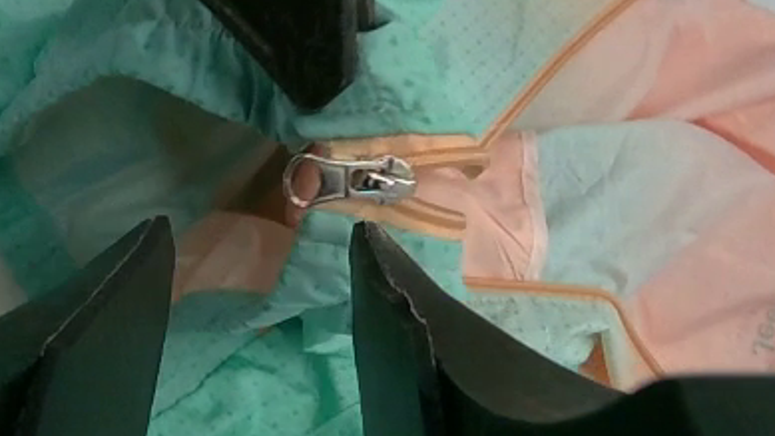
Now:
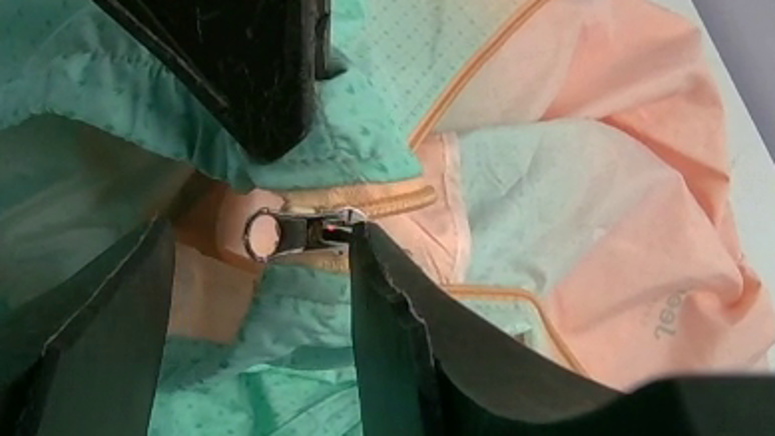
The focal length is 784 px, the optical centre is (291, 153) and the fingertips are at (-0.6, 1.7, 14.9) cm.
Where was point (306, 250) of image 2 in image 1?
[346, 196]
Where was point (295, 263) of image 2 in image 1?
[337, 211]
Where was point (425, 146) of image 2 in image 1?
[502, 142]
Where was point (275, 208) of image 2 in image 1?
[318, 155]
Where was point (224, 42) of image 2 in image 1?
out of view
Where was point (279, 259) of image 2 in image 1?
[320, 205]
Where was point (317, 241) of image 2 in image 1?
[358, 189]
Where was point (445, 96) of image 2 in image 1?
[525, 93]
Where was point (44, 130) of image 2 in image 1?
[122, 107]
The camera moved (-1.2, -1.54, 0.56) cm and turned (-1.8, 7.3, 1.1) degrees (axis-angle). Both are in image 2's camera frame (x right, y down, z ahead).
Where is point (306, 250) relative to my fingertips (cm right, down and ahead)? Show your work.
Match in image 1: (346, 196)
Lens distortion: small
With the camera's turn undone = (346, 196) rotated by (1.8, -7.3, -1.1) degrees = (247, 171)
Parallax in y = 171 - 250 = -79 px
Pixels from centre = 171 - 153 = 18 px
Depth = (focal length * move down - pixels from centre * move ahead) / parallax = (784 * (-1.54) - 18 * 0.56) / (-79) = (-1207.36 - 10.08) / (-79) = -1217.44 / (-79) = 15.4 cm
Right of the camera = (x - centre x) * depth / focal length = (306 - 291) * 15.4 / 784 = 0.3 cm
Down from the camera = (y - centre y) * depth / focal length = (250 - 153) * 15.4 / 784 = 1.9 cm
From the fingertips = (right, down, depth) - fingertips = (0.3, 1.9, 15.4) - (-0.6, 1.7, 14.9) = (0.9, 0.2, 0.5) cm
Would the fingertips close on that exact spot? yes
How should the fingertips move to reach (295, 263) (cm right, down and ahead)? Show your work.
Match in image 1: (337, 211)
Lens distortion: small
With the camera's turn undone = (337, 211) rotated by (1.8, -7.3, -1.1) degrees = (238, 186)
Parallax in y = 186 - 263 = -77 px
Pixels from centre = 186 - 153 = 33 px
Depth = (focal length * move down - pixels from centre * move ahead) / parallax = (784 * (-1.54) - 33 * 0.56) / (-77) = (-1207.36 - 18.48) / (-77) = -1225.84 / (-77) = 15.9 cm
Right of the camera = (x - centre x) * depth / focal length = (295 - 291) * 15.9 / 784 = 0.1 cm
Down from the camera = (y - centre y) * depth / focal length = (263 - 153) * 15.9 / 784 = 2.2 cm
From the fingertips = (right, down, depth) - fingertips = (0.1, 2.2, 15.9) - (-0.6, 1.7, 14.9) = (0.7, 0.5, 1.0) cm
Would the fingertips close on that exact spot? maybe
